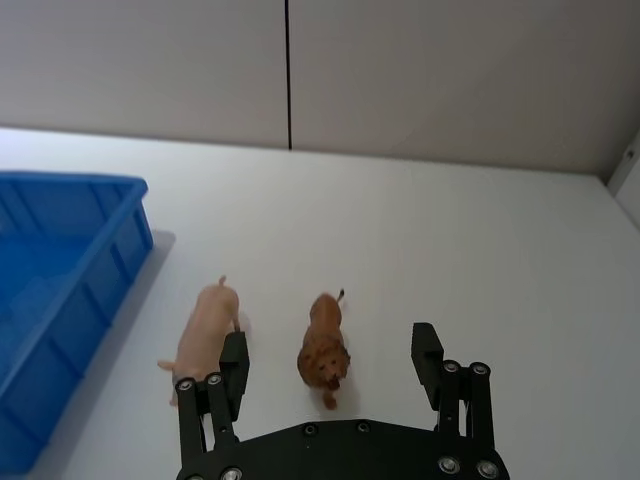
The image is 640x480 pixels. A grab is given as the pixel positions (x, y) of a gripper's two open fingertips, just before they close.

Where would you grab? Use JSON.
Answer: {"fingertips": [[290, 342], [357, 345]]}

